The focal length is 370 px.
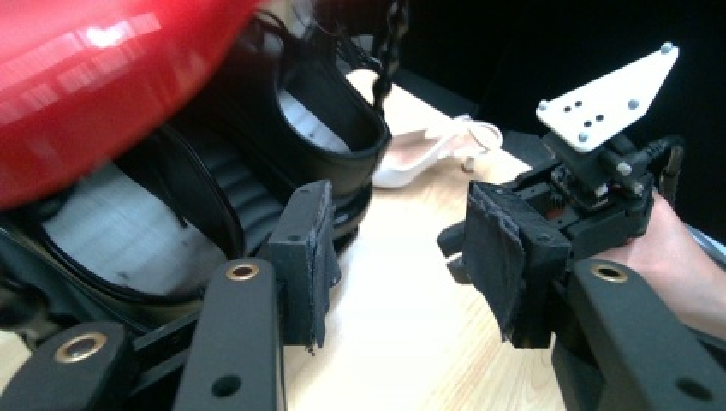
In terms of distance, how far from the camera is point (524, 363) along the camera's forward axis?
0.379 metres

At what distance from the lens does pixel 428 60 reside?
1390 millimetres

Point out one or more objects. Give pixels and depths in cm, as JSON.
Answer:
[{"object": "white plate", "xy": [606, 95], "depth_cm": 22.1}]

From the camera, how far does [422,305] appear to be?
40.2 centimetres

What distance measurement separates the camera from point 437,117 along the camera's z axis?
24.51 inches

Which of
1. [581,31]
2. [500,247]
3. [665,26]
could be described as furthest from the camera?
[581,31]

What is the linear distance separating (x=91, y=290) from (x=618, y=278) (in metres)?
0.263

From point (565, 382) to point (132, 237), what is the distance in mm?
261

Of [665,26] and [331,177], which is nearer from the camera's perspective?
[331,177]

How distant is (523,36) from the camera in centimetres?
116.2

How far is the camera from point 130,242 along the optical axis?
244 mm

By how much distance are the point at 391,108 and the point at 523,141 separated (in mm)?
1052

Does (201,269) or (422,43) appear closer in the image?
(201,269)

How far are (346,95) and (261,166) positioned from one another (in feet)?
0.303

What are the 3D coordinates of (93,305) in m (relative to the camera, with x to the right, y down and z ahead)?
(-0.165, 0.062, 0.226)

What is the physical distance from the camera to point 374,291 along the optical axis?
404 mm

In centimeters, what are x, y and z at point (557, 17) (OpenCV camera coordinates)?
(57.5, -54.7, 107.8)

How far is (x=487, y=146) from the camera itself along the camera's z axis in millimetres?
483
